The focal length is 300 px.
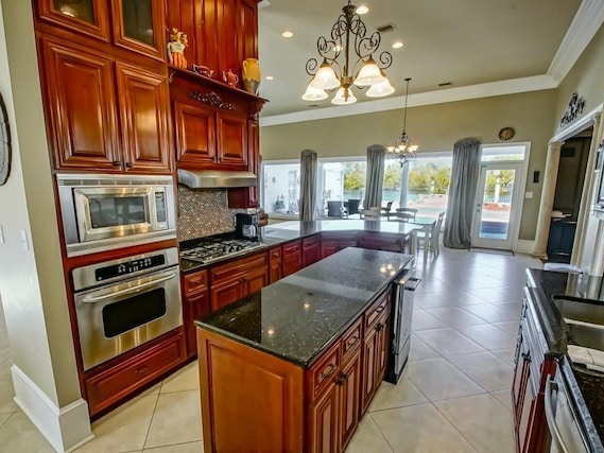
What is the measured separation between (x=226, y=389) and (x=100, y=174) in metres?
1.44

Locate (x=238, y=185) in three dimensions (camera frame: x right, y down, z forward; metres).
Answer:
(-0.63, -0.40, 2.88)

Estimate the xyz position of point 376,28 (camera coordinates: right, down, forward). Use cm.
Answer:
(98, -264, 402)

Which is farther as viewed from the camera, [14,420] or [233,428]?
[14,420]

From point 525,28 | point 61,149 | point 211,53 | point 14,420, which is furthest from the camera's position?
point 525,28

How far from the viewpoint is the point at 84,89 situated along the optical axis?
167cm

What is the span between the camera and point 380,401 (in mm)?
2169

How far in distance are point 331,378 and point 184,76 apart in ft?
8.03

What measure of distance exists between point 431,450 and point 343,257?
1371mm

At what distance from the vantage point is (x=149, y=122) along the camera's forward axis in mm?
2044

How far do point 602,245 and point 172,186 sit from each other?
4.07 meters

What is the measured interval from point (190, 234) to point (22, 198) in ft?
4.91

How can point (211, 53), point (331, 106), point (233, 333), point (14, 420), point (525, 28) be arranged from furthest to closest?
point (331, 106) → point (525, 28) → point (211, 53) → point (14, 420) → point (233, 333)

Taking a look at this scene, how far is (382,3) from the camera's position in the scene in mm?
3451

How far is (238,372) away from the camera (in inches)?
50.4

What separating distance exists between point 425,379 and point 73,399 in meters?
2.47

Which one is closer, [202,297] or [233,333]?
[233,333]

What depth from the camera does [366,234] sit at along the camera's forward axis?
4031 millimetres

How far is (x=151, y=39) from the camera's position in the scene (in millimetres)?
2030

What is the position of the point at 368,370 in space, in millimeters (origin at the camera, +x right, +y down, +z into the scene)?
(410, 894, 1869)

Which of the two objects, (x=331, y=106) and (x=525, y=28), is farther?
(x=331, y=106)

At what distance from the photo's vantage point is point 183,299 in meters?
2.31

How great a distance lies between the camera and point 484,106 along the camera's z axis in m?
6.61
